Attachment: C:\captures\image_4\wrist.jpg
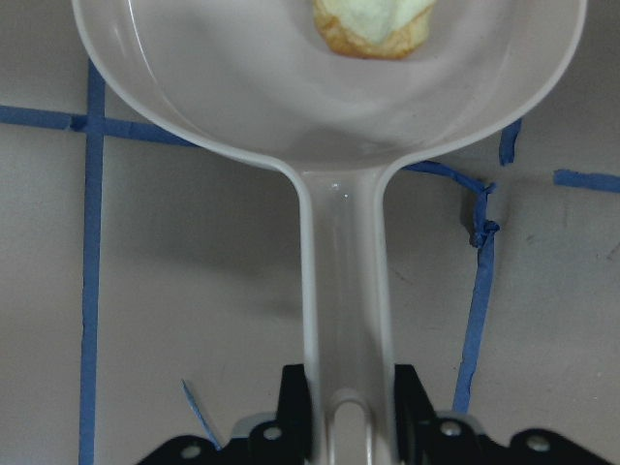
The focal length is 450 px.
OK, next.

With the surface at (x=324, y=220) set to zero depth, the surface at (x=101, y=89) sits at 9.0 centimetres.
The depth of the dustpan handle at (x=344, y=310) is 15.9 centimetres.
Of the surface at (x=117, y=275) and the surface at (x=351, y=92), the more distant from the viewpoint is the surface at (x=117, y=275).
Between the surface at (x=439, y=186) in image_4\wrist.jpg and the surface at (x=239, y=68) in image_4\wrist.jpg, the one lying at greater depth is the surface at (x=439, y=186) in image_4\wrist.jpg.
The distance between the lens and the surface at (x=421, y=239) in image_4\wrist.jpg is 26.6 centimetres.
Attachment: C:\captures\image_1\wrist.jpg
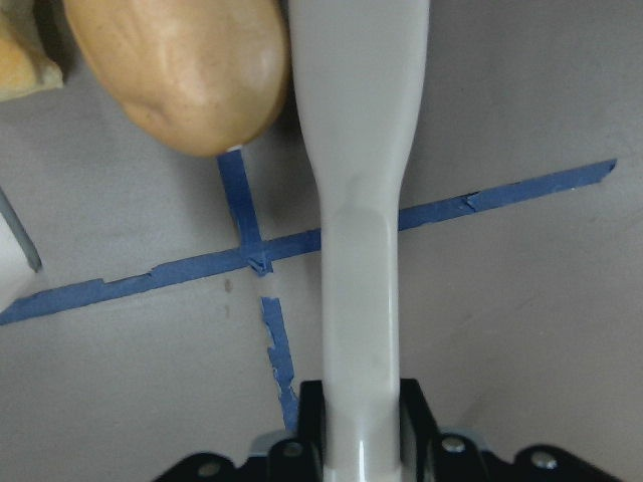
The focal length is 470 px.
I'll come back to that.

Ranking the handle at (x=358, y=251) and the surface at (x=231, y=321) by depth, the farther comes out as the surface at (x=231, y=321).
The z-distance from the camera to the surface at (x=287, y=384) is 22.5 centimetres.
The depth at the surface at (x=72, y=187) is 17.7 centimetres.
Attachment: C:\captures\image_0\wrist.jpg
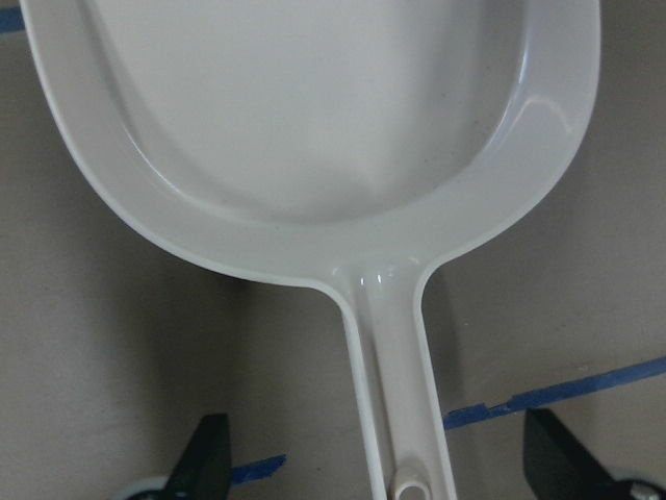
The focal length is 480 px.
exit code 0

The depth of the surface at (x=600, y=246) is 25.6 centimetres.
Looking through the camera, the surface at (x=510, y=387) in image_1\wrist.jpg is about 25.4 centimetres away.
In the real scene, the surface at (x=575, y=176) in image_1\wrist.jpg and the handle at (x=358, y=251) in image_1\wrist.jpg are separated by 14.6 centimetres, point to point.
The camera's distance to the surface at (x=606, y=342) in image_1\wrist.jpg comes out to 25.8 centimetres.
